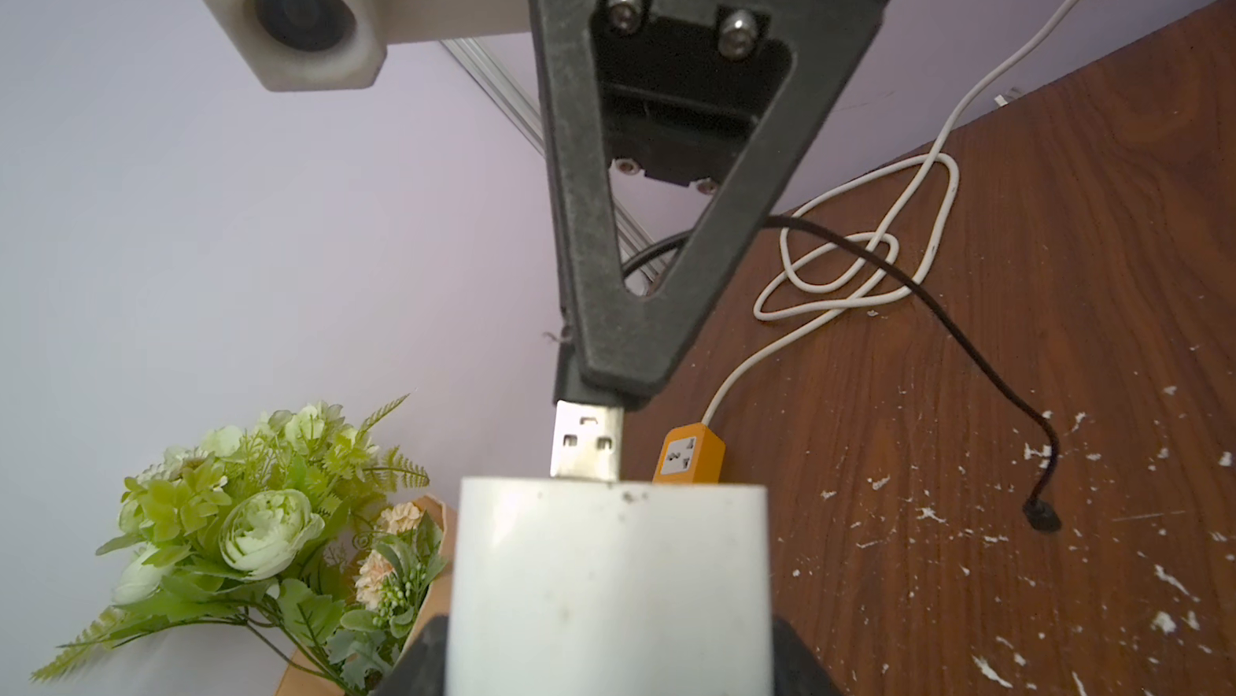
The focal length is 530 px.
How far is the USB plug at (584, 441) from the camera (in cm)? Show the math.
Real size ≈ 1.1 cm
Edges: (554, 438), (620, 445)
Size in pixels = sqrt((620 - 554)^2 + (445 - 438)^2) = 66 px
Depth = focal length * real size / size in pixels = 530 * 1.1 / 66 = 8.8 cm
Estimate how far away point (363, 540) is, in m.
0.385
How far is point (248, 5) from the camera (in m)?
0.108
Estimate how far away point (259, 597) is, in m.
0.331
